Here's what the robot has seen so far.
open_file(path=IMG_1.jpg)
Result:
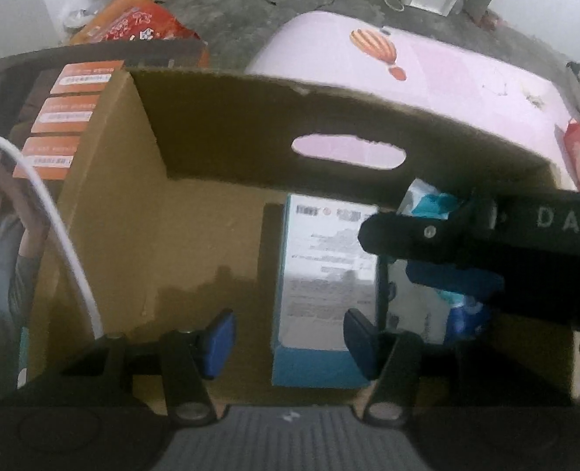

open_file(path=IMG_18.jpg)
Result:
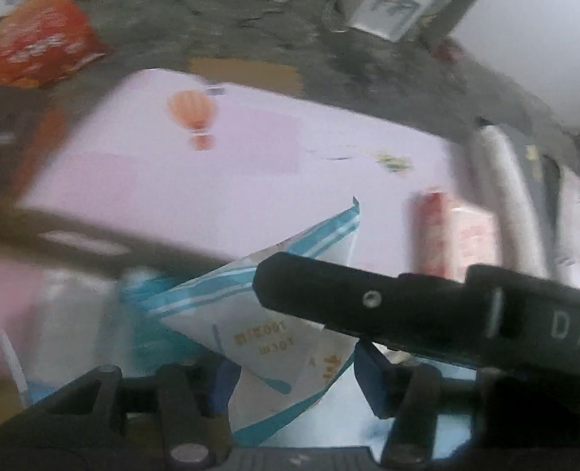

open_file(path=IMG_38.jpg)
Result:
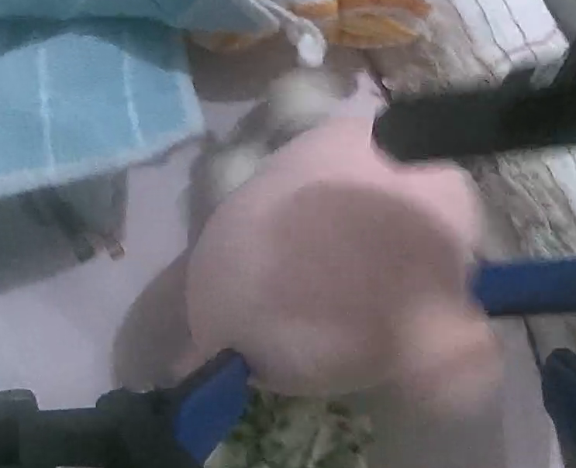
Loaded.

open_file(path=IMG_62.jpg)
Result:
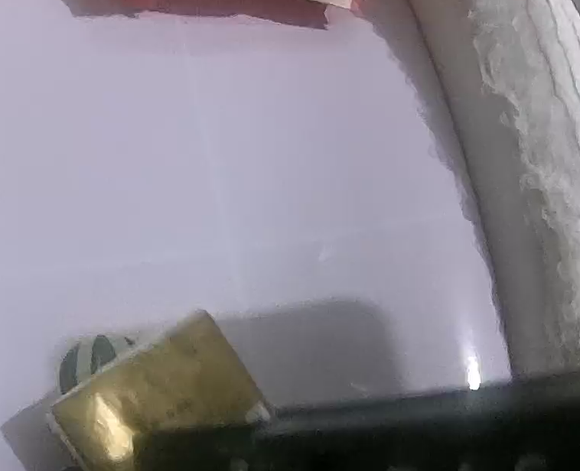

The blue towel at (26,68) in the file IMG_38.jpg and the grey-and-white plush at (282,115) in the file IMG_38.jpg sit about 11.6 cm from each other.
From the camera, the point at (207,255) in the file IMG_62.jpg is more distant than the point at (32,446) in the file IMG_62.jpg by 4.3 cm.
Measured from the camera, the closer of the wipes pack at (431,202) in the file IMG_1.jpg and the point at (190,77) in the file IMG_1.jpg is the point at (190,77) in the file IMG_1.jpg.
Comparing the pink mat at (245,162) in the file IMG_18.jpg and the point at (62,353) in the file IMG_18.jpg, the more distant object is the pink mat at (245,162) in the file IMG_18.jpg.
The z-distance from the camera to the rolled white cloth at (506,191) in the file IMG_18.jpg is 49.3 cm.
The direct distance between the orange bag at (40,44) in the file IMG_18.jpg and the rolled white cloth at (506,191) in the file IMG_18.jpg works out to 117.8 cm.
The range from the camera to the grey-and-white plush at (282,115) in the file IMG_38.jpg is 25.1 cm.
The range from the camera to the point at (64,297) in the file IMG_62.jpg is 16.8 cm.
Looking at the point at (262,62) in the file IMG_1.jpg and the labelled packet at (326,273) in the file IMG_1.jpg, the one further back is the point at (262,62) in the file IMG_1.jpg.
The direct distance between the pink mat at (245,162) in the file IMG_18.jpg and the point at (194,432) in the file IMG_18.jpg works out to 38.4 cm.
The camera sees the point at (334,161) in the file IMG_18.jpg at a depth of 47.6 cm.
